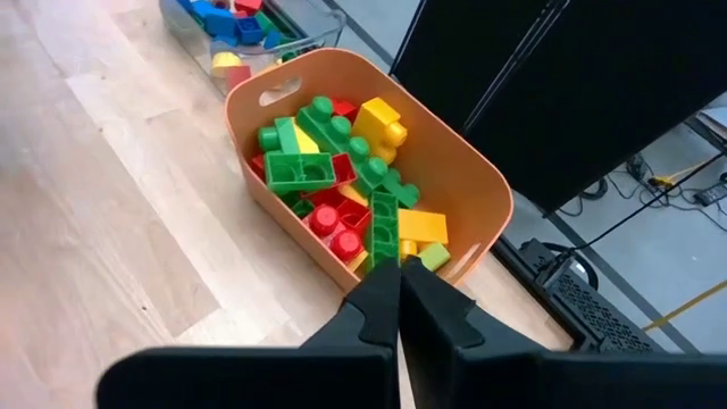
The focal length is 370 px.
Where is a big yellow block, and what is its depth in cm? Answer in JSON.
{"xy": [377, 125], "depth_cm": 41.5}
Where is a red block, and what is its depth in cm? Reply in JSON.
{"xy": [344, 108], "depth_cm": 44.5}
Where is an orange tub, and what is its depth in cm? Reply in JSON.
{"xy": [460, 182], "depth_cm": 41.4}
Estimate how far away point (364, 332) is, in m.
0.062
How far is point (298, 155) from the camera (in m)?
0.365
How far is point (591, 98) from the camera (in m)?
1.248
